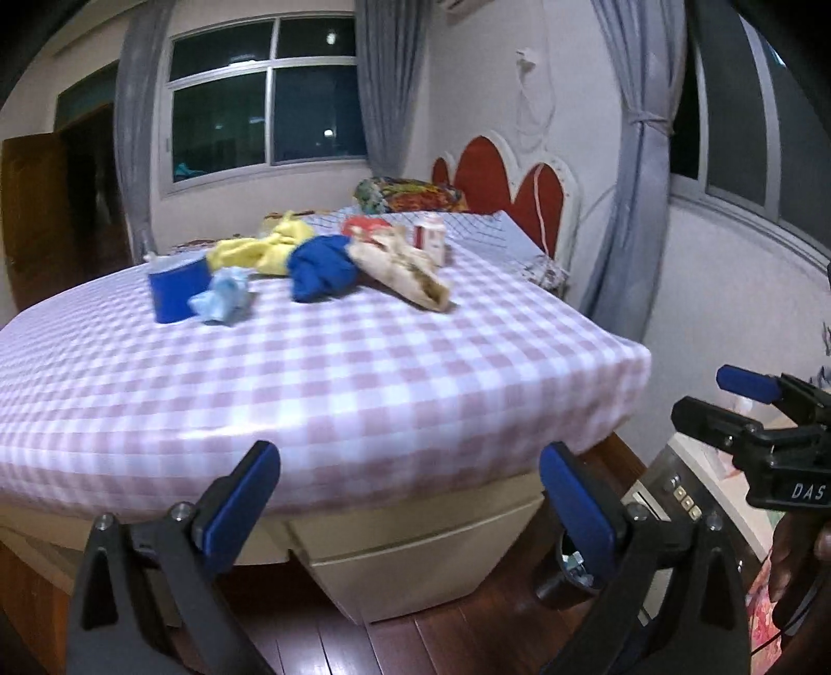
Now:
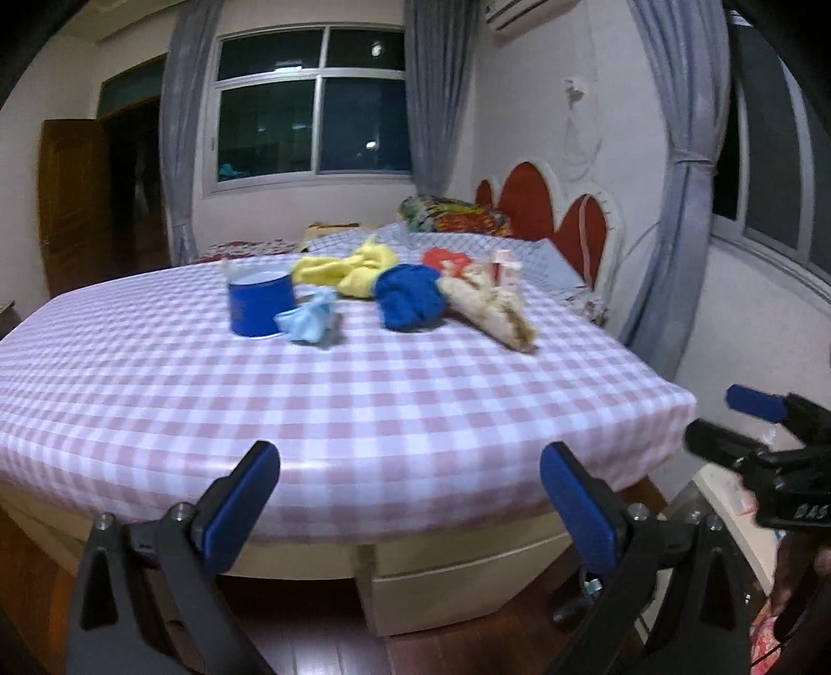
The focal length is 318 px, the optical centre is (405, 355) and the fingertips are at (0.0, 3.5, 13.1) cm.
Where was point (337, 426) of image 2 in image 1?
[221, 396]
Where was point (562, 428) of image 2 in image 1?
[466, 386]
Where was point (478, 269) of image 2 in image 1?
[390, 231]
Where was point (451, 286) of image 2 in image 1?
[360, 251]
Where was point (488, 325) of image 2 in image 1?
[397, 286]
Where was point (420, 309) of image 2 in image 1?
[326, 277]
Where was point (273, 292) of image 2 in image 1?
[191, 277]
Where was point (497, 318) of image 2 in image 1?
[404, 277]
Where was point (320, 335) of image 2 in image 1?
[226, 313]
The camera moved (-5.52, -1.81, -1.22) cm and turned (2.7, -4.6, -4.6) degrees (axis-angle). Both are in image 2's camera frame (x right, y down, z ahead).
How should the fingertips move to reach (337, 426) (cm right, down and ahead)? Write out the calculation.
In image 1: (221, 396)
Lens distortion: too large to triangulate
Depth: about 18.0 cm
Right of the camera: about -4.0 cm
Down from the camera: about 4.1 cm
From the fingertips = (right, down, depth) - fingertips = (-4.0, 4.1, 18.0) - (0.0, 3.5, 13.1) = (-4.0, 0.6, 4.9) cm
Would closing now pinch that exact spot? no
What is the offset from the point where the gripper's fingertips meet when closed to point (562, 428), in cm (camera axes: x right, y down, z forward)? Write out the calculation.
In image 1: (466, 386)
Lens distortion: too large to triangulate
Depth: about 18.7 cm
Right of the camera: about 10.3 cm
Down from the camera: about 4.8 cm
From the fingertips = (right, down, depth) - fingertips = (10.3, 4.8, 18.7) - (0.0, 3.5, 13.1) = (10.3, 1.3, 5.6) cm
Would closing now pinch that exact spot? no
